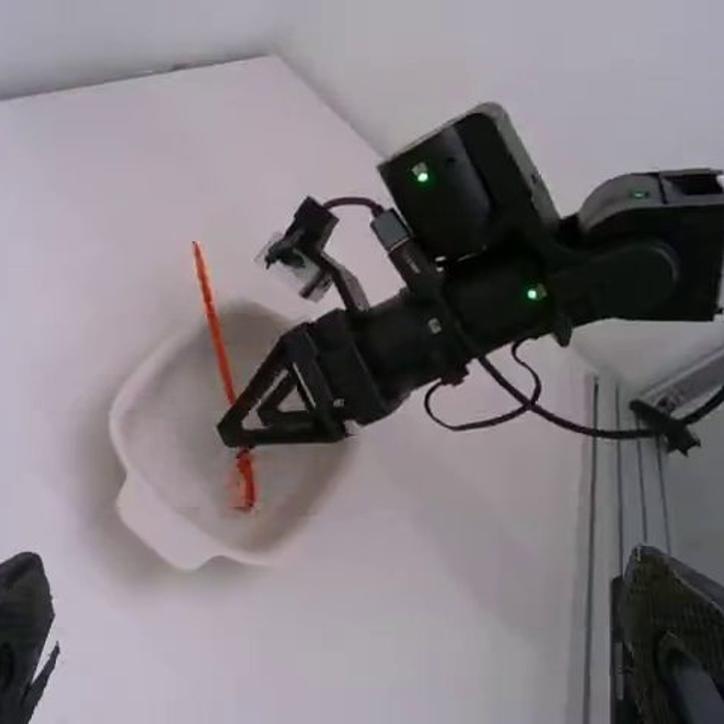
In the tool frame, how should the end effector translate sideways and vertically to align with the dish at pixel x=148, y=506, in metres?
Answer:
0.098 metres left, then 0.128 metres down
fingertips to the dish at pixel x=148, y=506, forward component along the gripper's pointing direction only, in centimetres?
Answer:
About 17.5 centimetres
